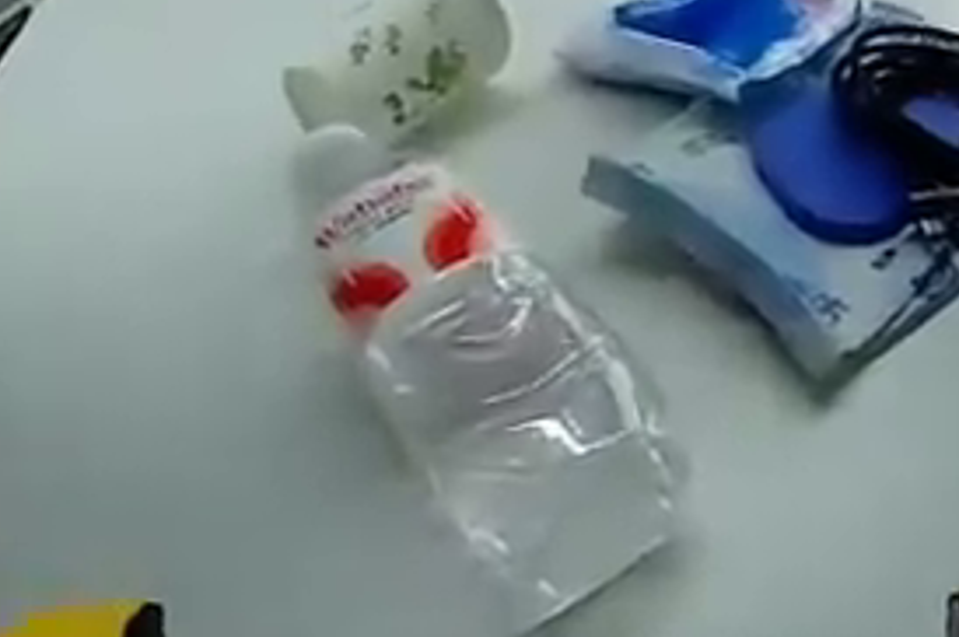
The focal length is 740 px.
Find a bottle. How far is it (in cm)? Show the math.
Pixel: (519, 411)
Edges: (380, 408), (560, 294)
Size in the image = sqrt((560 - 380)**2 + (408 - 294)**2) = 213 px
Real size ~ 5.0 cm
Distance from the camera = focal length * real size / size in the image = 740 * 5.0 / 213 = 17.4 cm
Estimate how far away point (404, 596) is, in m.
0.171
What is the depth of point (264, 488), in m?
0.197
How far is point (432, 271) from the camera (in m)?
0.172
